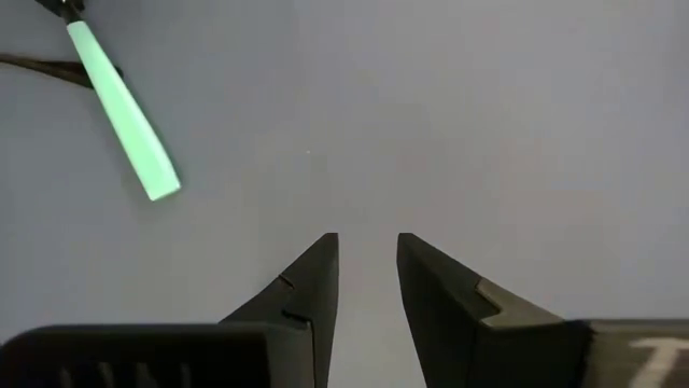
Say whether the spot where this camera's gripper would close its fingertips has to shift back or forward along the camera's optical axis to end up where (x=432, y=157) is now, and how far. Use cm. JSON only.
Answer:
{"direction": "forward", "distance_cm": 9.0}

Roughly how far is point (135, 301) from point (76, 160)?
0.09 meters

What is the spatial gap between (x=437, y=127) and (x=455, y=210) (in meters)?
0.05

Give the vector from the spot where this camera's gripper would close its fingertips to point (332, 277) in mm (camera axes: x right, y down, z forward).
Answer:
(-13, 1, -27)

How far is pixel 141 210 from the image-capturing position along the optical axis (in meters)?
0.21

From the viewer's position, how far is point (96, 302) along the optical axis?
0.22 metres

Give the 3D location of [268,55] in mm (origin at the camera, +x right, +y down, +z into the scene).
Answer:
(-43, -80, 200)

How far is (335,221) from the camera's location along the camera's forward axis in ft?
0.67

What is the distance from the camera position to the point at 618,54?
18.9cm

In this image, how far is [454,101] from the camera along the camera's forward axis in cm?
19.6

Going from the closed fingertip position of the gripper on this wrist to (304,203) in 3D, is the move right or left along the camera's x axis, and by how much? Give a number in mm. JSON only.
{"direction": "left", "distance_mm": 34}

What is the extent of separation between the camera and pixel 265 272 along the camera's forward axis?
0.21 m

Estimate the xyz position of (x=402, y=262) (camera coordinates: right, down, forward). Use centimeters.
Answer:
(1.6, 1.9, 10.0)

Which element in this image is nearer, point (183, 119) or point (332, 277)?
point (332, 277)

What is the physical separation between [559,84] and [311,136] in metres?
0.14

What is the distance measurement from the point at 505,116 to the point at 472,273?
0.14m

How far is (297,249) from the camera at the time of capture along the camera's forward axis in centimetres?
20.8

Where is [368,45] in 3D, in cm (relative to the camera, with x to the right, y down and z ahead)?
(1.4, -8.4, 19.6)

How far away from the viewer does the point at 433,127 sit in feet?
0.65

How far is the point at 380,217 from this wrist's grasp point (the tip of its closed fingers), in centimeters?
9.5

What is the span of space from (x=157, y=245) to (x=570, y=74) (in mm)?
258

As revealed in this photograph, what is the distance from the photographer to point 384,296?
8.14 inches

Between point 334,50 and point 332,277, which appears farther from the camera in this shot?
point 334,50

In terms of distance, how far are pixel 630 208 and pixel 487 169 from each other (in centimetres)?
8.3
